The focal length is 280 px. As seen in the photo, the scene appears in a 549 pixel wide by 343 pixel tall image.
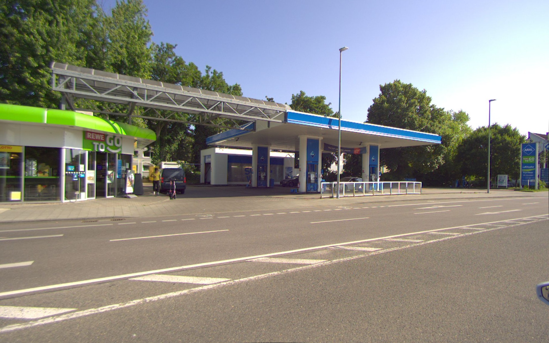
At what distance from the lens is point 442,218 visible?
10037 millimetres

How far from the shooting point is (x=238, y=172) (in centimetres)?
3627

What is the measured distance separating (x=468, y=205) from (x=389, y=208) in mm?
5314

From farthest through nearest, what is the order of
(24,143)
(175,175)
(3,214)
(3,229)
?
(175,175)
(24,143)
(3,214)
(3,229)

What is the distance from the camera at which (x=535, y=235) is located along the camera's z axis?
7329mm

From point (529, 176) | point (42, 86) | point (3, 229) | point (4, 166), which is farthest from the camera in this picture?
point (529, 176)

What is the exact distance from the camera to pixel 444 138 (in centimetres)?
4069

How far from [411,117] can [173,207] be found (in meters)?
38.5

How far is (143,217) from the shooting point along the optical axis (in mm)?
10464

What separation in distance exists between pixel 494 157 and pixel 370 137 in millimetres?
37290

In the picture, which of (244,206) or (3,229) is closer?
(3,229)

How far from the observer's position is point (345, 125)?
21.0 metres

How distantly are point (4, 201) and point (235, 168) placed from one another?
25.0 m

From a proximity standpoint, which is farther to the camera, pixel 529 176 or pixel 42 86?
pixel 529 176

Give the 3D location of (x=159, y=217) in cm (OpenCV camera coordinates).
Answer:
(-428, 155, 1033)

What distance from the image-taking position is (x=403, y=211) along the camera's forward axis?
12.1 metres

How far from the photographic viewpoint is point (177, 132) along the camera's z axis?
40642 mm

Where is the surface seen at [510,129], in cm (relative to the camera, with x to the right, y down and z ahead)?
(4160, -756, 4999)

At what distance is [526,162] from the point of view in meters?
42.5

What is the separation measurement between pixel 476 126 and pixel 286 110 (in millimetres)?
49663

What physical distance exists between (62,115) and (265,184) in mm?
21529

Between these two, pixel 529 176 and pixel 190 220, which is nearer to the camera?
pixel 190 220

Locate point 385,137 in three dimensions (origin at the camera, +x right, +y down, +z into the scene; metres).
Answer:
(9.98, -3.15, 25.95)
